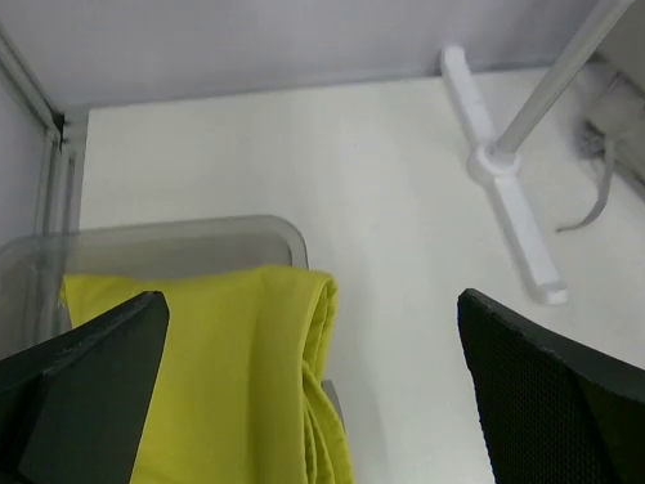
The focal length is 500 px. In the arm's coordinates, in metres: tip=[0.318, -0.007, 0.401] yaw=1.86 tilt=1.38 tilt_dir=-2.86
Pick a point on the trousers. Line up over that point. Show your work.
Trousers: pixel (233, 404)
Spot straight below the gripper: (311, 430)
Gap right in the picture ≈ -0.068 m
Gap up in the picture ≈ 0.031 m
Picture right, in the arm's axes = (cos(yaw), sin(yaw)) = (cos(1.86), sin(1.86)) = (-0.285, 0.958)
Picture up, in the arm's axes = (-sin(yaw), cos(yaw)) = (-0.958, -0.285)
Move = gap right × picture right + gap up × picture up = -0.068 × (-0.285, 0.958) + 0.031 × (-0.958, -0.285) = (-0.010, -0.074) m
New position = tip + move = (0.318, -0.007) + (-0.010, -0.074) = (0.308, -0.081) m
Length of the move = √((-0.010)² + (-0.074)²) = 0.075 m
Lined up to begin with (within 0.02 m)? 0.075 ≥ 0.02, so no
